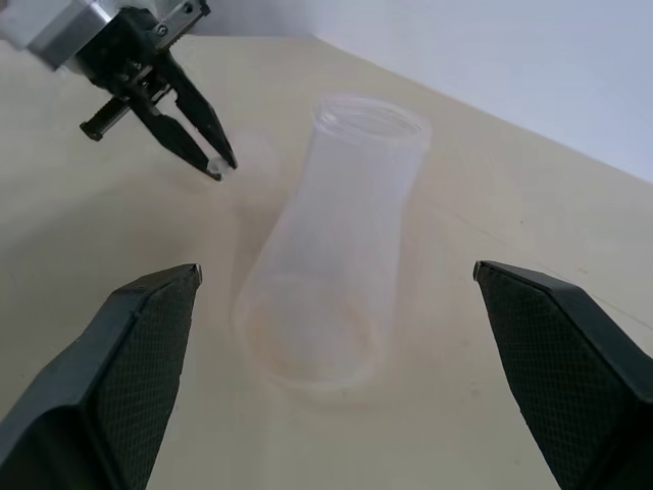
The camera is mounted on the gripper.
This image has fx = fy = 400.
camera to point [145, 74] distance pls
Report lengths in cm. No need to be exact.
21

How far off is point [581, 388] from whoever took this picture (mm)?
63

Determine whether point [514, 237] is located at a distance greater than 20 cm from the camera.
yes

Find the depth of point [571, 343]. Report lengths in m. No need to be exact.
0.06

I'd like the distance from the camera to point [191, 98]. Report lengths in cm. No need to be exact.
24

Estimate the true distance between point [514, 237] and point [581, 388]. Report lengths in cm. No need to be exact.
32

